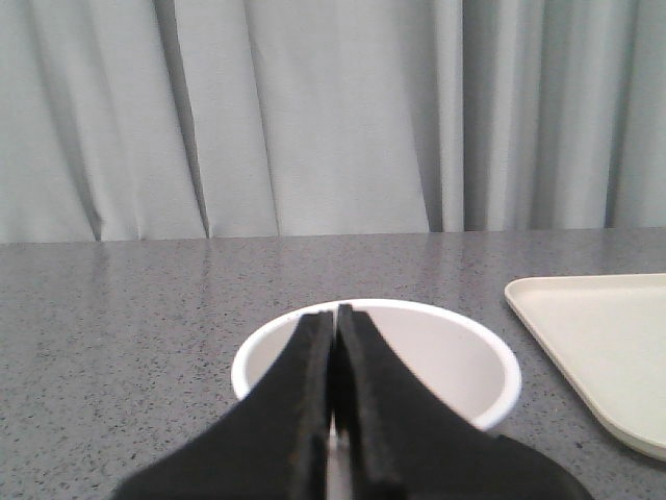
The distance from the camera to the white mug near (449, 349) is 21.0 centimeters.
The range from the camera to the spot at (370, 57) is 58.4 centimeters.
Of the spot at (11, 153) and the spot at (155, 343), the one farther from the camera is the spot at (11, 153).
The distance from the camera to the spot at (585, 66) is 59.6 centimeters.
